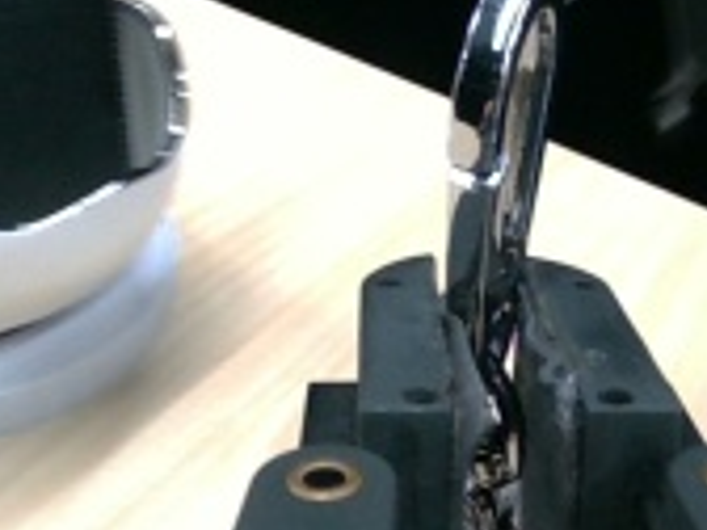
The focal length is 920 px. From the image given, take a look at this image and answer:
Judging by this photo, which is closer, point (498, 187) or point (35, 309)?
point (498, 187)

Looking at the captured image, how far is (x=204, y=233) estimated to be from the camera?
13.69 inches

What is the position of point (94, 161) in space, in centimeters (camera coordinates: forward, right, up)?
(25.5, -7.1, 2.8)

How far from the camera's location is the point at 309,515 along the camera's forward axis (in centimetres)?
6.7

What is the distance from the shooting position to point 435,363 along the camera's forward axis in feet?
0.279

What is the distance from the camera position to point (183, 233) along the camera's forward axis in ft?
1.131

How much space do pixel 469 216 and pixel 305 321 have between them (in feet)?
0.727

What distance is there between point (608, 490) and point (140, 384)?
0.216 meters

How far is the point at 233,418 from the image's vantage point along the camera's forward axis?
271 mm

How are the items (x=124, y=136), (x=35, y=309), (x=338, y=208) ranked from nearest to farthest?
(x=35, y=309) < (x=124, y=136) < (x=338, y=208)

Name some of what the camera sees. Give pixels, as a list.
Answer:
- silver ring (502,115)

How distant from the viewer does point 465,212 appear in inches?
3.84

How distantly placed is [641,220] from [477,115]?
355 millimetres

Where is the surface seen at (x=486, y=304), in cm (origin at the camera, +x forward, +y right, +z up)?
(9.8, 1.4, -0.4)

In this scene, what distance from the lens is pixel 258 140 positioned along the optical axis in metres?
0.418

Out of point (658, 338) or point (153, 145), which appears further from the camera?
point (658, 338)

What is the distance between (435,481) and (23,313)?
0.179 metres

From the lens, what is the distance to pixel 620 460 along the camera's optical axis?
0.249 feet
